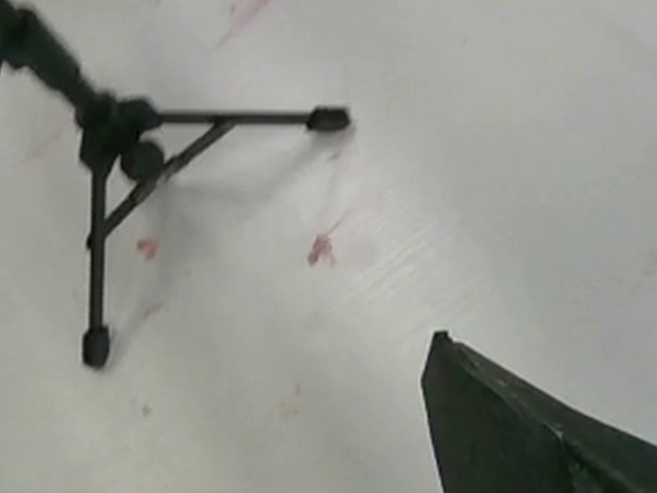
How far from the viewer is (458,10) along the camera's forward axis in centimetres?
47.8

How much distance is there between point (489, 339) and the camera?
421 mm

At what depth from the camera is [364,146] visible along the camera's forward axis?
464mm

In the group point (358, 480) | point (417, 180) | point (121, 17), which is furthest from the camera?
point (121, 17)

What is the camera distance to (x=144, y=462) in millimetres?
431

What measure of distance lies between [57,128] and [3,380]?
0.148m

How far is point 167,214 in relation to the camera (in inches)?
18.54

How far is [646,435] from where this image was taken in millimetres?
398

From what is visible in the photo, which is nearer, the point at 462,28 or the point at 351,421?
the point at 351,421

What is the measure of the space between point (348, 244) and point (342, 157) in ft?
0.154

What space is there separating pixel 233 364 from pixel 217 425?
0.031m

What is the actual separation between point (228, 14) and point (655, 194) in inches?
9.57

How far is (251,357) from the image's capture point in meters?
0.438

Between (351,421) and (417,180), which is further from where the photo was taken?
(417,180)

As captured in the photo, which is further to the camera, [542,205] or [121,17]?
[121,17]

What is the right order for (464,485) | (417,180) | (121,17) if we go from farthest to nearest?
(121,17) > (417,180) > (464,485)

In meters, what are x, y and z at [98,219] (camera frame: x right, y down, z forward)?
(-0.112, -0.013, 0.425)

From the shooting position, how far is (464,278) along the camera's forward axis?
0.433 meters

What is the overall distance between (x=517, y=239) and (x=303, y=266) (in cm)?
10.2

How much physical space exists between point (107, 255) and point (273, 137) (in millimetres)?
109

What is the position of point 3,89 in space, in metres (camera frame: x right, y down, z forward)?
(-0.195, -0.095, 0.517)

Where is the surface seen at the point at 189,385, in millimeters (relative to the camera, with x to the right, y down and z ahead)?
(-69, 69, 439)

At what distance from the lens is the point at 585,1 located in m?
0.467
